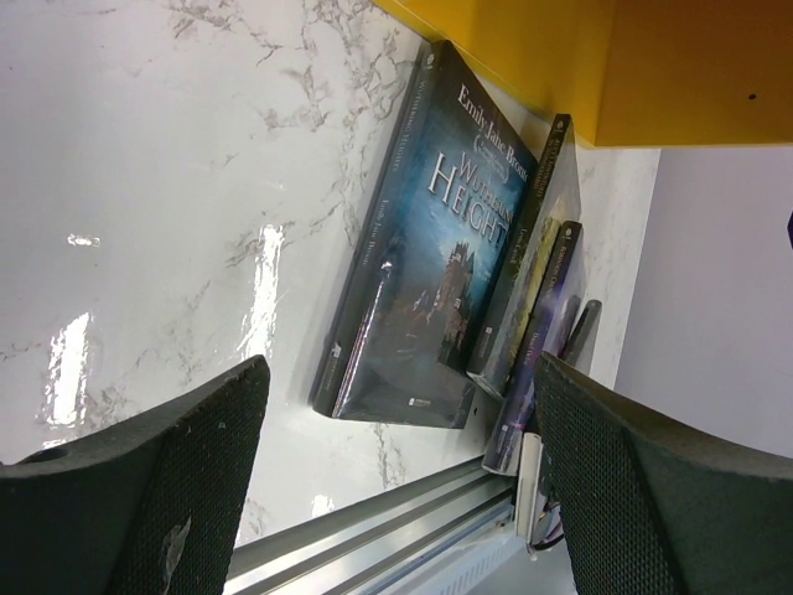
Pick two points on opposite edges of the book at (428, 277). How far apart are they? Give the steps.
Actual span ~ 21.2 cm
Endpoints: (384, 421), (485, 93)
Apparent span = sqrt((485 - 384)**2 + (421 - 93)**2) = 343 px
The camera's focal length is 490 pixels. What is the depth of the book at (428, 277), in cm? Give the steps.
Depth = focal length * actual span / apparent span = 490 * 21.2 / 343 = 30.3 cm
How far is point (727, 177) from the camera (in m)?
0.75
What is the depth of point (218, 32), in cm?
19.0
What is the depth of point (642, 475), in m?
0.08
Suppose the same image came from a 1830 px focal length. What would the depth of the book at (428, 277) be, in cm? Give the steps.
Depth = focal length * actual span / apparent span = 1830 * 21.2 / 343 = 113.1 cm
